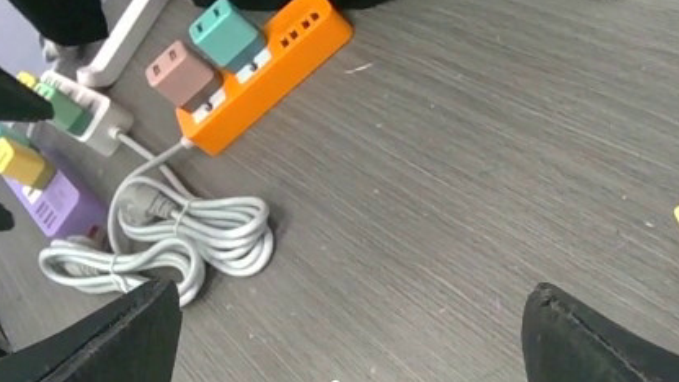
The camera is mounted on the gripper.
Input: From the camera's view, compared with the orange power strip, is the green plug at pixel column 77, row 118 right or left?
1. left
2. right
Output: 1.
Input: Is the teal plug at pixel column 227, row 38 too wide to go between the gripper's fingers at their full opening of 0.04 meters?
1. Yes
2. No
Output: 1.
Input: Which horizontal direction in the frame leads the green plug at pixel column 77, row 118 to the teal plug at pixel column 227, row 38?
1. right
2. left
Output: 1.
Input: Judging by the image, which way, down or up, should the green plug at pixel column 77, row 118 go to reach the teal plug at pixel column 227, row 38?
1. up
2. down
Output: 1.
